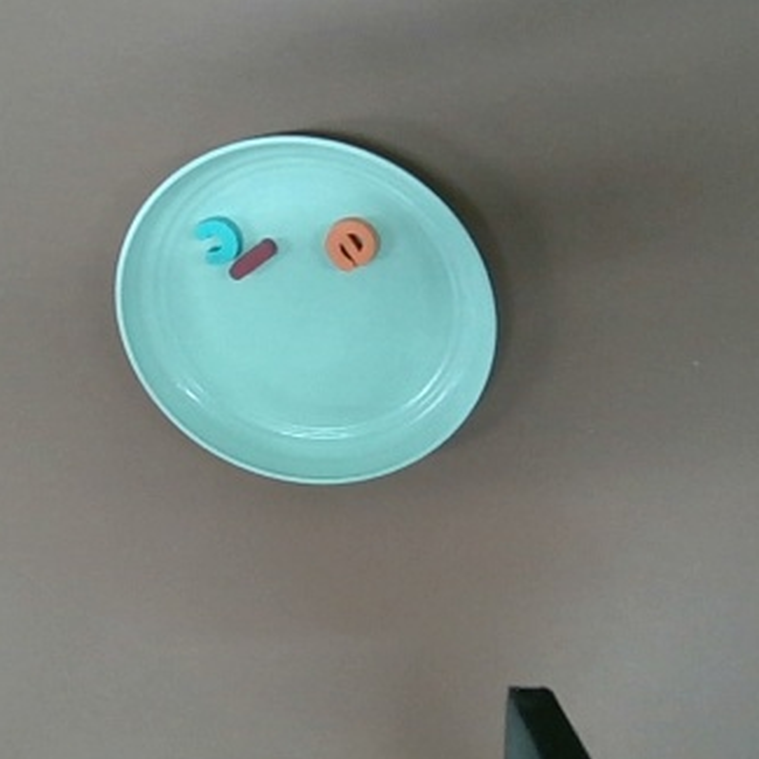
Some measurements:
**Question:** Right or left: which way to slide the gripper toward the green plate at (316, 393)?
**Answer:** Right

**Question:** How much farther forward along the gripper's pointing direction is the green plate than the fingertips? Roughly is fine.
**Answer:** 345 mm

**Question:** What vertical jog, in the tool frame, puts the fingertips in line with the green plate? Roughly is fine.
**Answer:** Up: 16 mm

